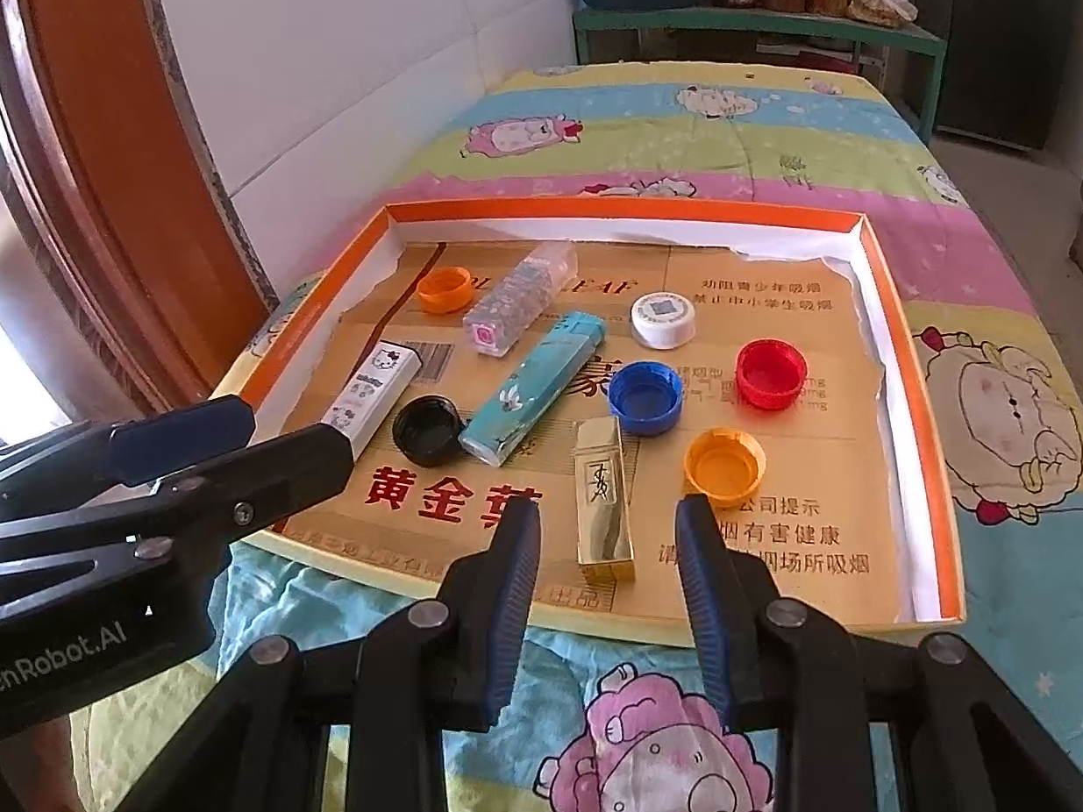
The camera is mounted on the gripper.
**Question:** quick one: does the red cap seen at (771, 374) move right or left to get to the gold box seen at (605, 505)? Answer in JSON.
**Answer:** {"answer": "left"}

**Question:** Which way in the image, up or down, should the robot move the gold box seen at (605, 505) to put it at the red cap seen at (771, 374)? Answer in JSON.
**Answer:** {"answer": "up"}

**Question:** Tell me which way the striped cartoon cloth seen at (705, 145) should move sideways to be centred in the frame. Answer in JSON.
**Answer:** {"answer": "left"}

